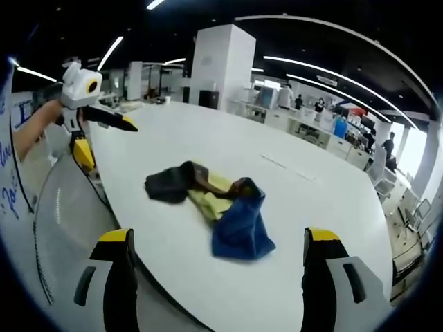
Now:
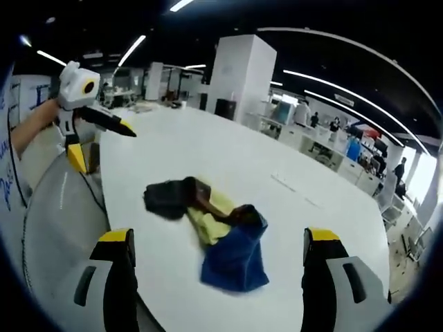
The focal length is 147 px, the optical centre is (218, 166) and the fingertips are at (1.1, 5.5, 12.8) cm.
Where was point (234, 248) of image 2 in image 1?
[238, 219]
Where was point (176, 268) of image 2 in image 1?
[187, 246]
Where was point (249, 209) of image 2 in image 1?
[247, 182]
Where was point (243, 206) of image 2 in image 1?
[241, 179]
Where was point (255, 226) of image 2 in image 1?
[254, 196]
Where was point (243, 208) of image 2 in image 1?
[241, 182]
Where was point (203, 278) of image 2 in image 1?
[213, 251]
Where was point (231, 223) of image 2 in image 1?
[231, 197]
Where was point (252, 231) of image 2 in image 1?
[252, 201]
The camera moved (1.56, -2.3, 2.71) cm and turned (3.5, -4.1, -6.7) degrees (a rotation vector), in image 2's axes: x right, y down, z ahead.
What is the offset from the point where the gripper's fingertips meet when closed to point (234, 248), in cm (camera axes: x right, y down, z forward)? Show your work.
Same point in image 1: (238, 219)
Lens distortion: too large to triangulate
Depth ≈ 22.8 cm
Right of the camera ≈ 2.7 cm
Down from the camera ≈ 14.4 cm
From the fingertips = (right, down, depth) - fingertips = (2.7, 14.4, 22.8) - (1.1, 5.5, 12.8) = (1.6, 8.9, 10.0) cm
Would the fingertips close on that exact spot? no
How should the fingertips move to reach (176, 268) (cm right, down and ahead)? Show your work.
Same point in image 1: (187, 246)
Lens distortion: too large to triangulate
Depth ≈ 20.9 cm
Right of the camera ≈ -7.5 cm
Down from the camera ≈ 18.2 cm
From the fingertips = (right, down, depth) - fingertips = (-7.5, 18.2, 20.9) - (1.1, 5.5, 12.8) = (-8.6, 12.7, 8.1) cm
Would the fingertips close on that exact spot? no
